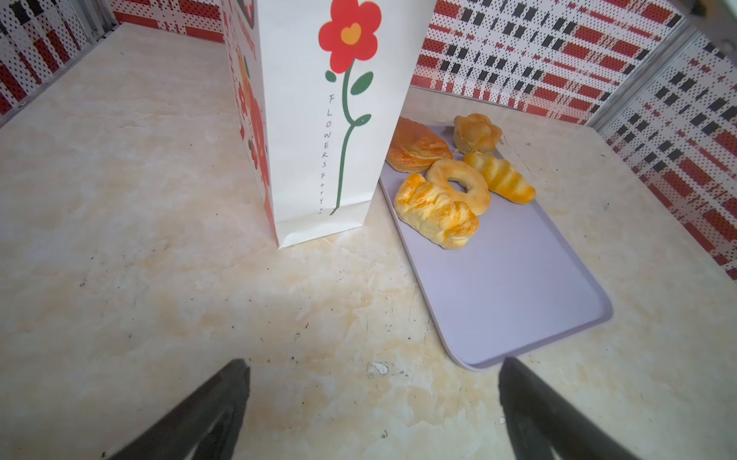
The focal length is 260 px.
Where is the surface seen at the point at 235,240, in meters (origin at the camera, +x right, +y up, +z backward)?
(-0.151, -0.013, -0.282)

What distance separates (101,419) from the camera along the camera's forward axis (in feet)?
0.598

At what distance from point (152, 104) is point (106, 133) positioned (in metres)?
0.074

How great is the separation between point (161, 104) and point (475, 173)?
0.475 metres

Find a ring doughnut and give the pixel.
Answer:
(459,185)

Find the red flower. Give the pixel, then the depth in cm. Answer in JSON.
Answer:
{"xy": [350, 34], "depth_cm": 15.2}

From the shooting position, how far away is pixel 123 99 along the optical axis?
1.169 ft

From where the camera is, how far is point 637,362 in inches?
12.62

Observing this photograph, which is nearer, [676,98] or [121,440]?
[121,440]

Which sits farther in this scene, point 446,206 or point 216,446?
point 446,206

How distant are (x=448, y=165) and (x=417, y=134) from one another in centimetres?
6.5

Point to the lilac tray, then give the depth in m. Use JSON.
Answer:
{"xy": [498, 286], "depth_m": 0.331}

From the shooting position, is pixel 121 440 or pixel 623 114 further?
pixel 623 114

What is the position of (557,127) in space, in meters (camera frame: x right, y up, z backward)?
(0.475, 0.241, -0.671)

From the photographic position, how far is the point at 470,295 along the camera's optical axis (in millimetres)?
313

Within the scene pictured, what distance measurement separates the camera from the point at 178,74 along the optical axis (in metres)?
0.415

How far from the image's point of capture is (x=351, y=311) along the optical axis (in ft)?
0.881

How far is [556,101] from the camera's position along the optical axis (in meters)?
0.717

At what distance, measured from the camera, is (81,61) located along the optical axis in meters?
0.377

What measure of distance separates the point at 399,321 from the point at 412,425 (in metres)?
0.085

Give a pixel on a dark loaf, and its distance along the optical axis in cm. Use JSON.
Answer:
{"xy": [417, 147], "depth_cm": 39.4}
